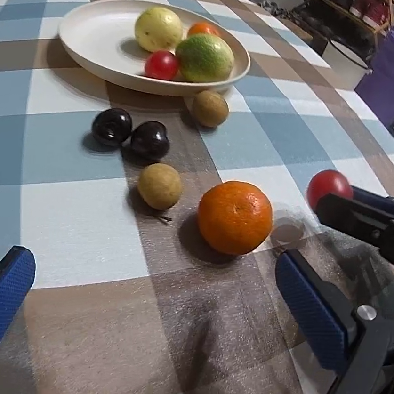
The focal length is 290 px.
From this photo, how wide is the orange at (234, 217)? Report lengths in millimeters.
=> 41
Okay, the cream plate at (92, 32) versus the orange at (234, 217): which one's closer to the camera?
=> orange
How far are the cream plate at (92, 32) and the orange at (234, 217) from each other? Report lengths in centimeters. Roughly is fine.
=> 25
